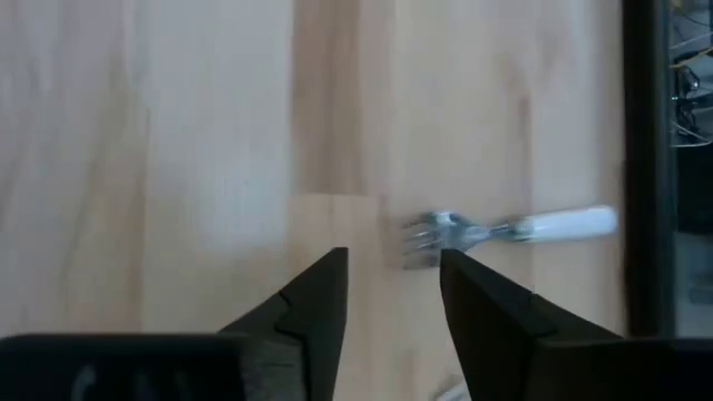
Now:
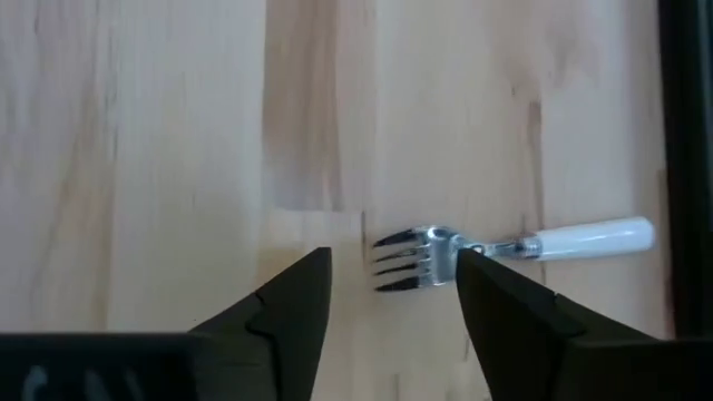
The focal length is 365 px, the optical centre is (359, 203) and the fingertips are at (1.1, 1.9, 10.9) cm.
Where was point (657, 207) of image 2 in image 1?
[617, 196]
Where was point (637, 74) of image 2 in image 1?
[605, 75]
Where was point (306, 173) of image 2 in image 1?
[330, 156]
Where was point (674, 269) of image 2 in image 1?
[628, 251]
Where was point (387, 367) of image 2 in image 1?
[402, 342]
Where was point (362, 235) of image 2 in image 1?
[379, 219]
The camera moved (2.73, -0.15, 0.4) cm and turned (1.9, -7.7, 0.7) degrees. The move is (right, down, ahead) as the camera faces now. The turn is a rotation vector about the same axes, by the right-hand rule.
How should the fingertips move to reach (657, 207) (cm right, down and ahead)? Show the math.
In image 1: (617, 196)
Lens distortion: small
Corrected for the turn = (617, 196) rotated by (-1.9, 7.7, -0.7) degrees = (699, 204)
Disparity in x = 699 - 657 = 42 px
Pixels from centre = 699 - 359 = 340 px
Depth = (focal length * move right - pixels from centre * move ahead) / disparity = (365 * 2.73 - 340 * 0.4) / 42 = (996.45 - 136) / 42 = 860.45 / 42 = 20.5 cm
Right of the camera ≈ 17.0 cm
Down from the camera ≈ 0.3 cm
Offset = (right, down, depth) - fingertips = (17.0, 0.3, 20.5) - (1.1, 1.9, 10.9) = (15.9, -1.6, 9.6) cm
Is that point where the fingertips would close? no
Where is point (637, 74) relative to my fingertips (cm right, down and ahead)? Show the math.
In image 1: (605, 75)
Lens distortion: small
Corrected for the turn = (605, 75) rotated by (-1.9, 7.7, -0.7) degrees = (679, 72)
Disparity in x = 679 - 637 = 42 px
Pixels from centre = 679 - 359 = 320 px
Depth = (focal length * move right - pixels from centre * move ahead) / disparity = (365 * 2.73 - 320 * 0.4) / 42 = (996.45 - 128) / 42 = 868.45 / 42 = 20.7 cm
Right of the camera ≈ 16.0 cm
Down from the camera ≈ -7.4 cm
Offset = (right, down, depth) - fingertips = (16.0, -7.4, 20.7) - (1.1, 1.9, 10.9) = (14.9, -9.3, 9.8) cm
Is that point where the fingertips would close? no
